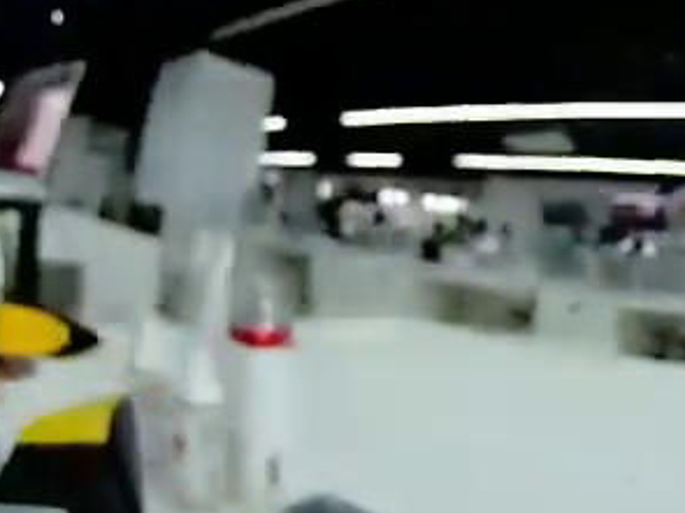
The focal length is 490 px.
A string stretched from the spot at pixel (507, 284) to the red-capped bottle at (261, 402) would measure 2.4 meters.
Of the red-capped bottle at (261, 402) and the spot at pixel (314, 302), the shallower in depth is the red-capped bottle at (261, 402).
The spot at pixel (507, 284) has a depth from the camera of 2.5 meters.
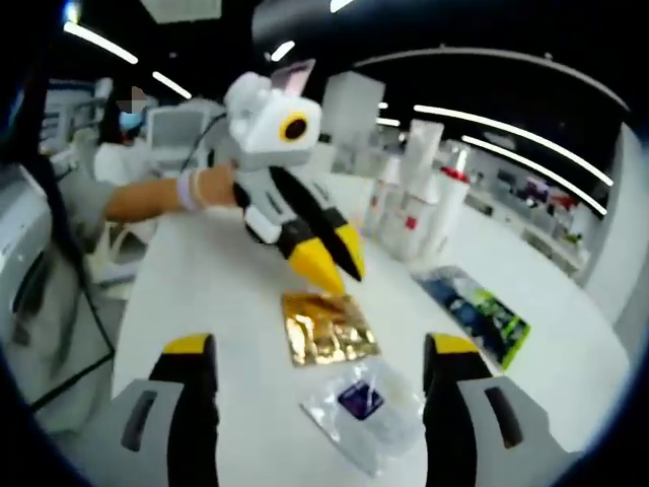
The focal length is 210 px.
A string stretched from the gold foil sachet at (327, 327) to the spot at pixel (235, 128) would measure 0.2 meters.
Of the spot at pixel (295, 151) and the gold foil sachet at (327, 327), the shallower in depth is the gold foil sachet at (327, 327).
The spot at pixel (278, 164) has a depth from the camera of 0.2 meters.
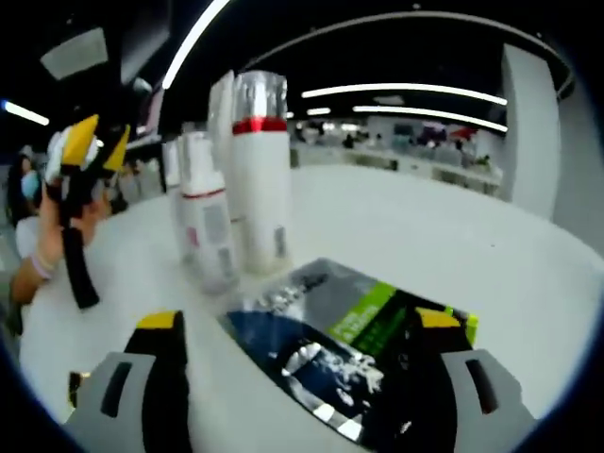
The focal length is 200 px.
A string stretched from the spot at pixel (322, 387) to the white table at (425, 236) would measure 0.2 meters.
Of the shorter bottle at (207, 230) and the flat dark packet at (349, 359), the shallower in depth is the flat dark packet.
